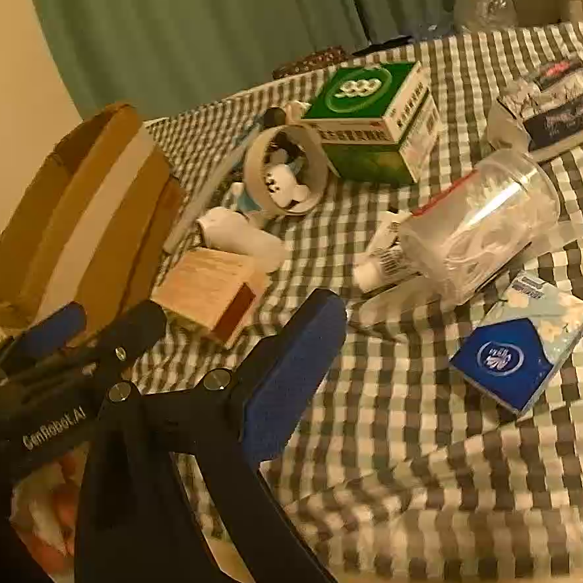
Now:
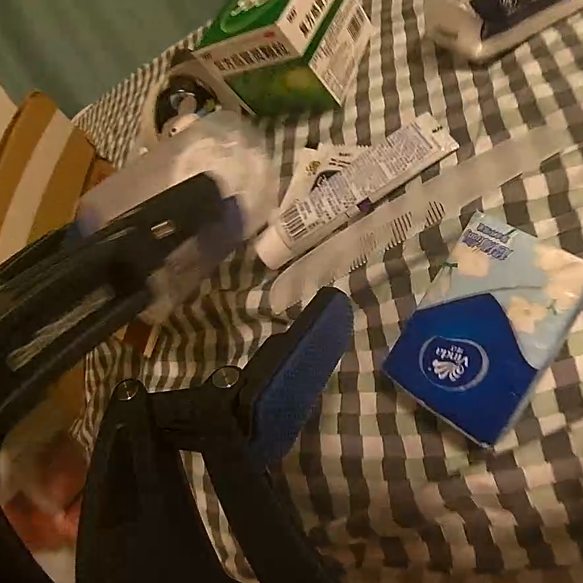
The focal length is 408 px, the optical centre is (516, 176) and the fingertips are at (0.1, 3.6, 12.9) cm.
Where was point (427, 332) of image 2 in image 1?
[484, 340]
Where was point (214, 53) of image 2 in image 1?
[321, 125]
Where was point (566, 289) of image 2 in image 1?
[575, 318]
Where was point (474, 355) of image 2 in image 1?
[514, 354]
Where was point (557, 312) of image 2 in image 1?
[568, 331]
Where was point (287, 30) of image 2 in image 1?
[390, 123]
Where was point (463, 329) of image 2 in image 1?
[508, 338]
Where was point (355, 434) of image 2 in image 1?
[416, 412]
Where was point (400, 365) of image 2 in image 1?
[463, 360]
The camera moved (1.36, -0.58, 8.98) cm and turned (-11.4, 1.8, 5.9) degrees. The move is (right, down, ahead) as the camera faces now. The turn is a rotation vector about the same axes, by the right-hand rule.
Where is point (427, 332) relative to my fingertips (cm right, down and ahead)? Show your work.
Same point in image 1: (484, 340)
Lens distortion: significant, but it mostly cancels in the depth
Corrected for the turn = (484, 340) rotated by (11.4, -1.8, -5.9) degrees = (485, 255)
Disparity in y = 255 - 332 = -77 px
Pixels from centre = 255 - 176 = 79 px
Depth = (focal length · move down - pixels from centre · move ahead) / disparity = (408 · (-0.58) - 79 · 8.98) / (-77) = (-236.64 - 709.42) / (-77) = -946.06 / (-77) = 12.3 cm
Right of the camera ≈ -2.9 cm
Down from the camera ≈ 5.1 cm
From the fingertips = (right, down, depth) - fingertips = (-2.9, 5.1, 12.3) - (0.1, 3.6, 12.9) = (-3.0, 1.5, -0.6) cm
Would closing now pinch that exact spot? maybe
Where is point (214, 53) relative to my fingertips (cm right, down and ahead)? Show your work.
Same point in image 1: (321, 125)
Lens distortion: too large to triangulate
Depth ≈ 19.3 cm
Right of the camera ≈ -18.8 cm
Down from the camera ≈ -7.6 cm
From the fingertips = (right, down, depth) - fingertips = (-18.8, -7.6, 19.3) - (0.1, 3.6, 12.9) = (-18.9, -11.2, 6.4) cm
Would closing now pinch that exact spot? no
